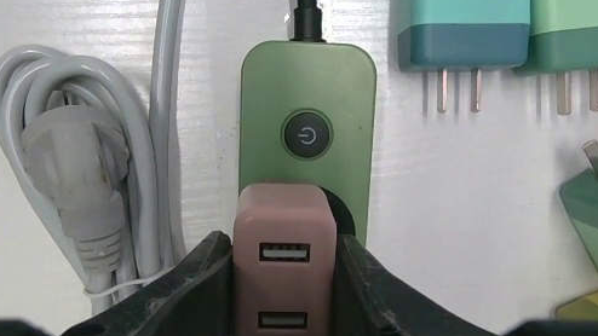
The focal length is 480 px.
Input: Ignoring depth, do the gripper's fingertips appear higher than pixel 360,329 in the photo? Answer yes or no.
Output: Yes.
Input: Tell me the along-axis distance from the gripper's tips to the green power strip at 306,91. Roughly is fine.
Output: Roughly 4 centimetres.
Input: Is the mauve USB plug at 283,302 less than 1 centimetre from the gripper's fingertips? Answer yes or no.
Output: No.
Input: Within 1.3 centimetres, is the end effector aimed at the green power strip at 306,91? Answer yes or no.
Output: No.
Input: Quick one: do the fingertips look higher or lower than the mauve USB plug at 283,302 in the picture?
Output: Higher.
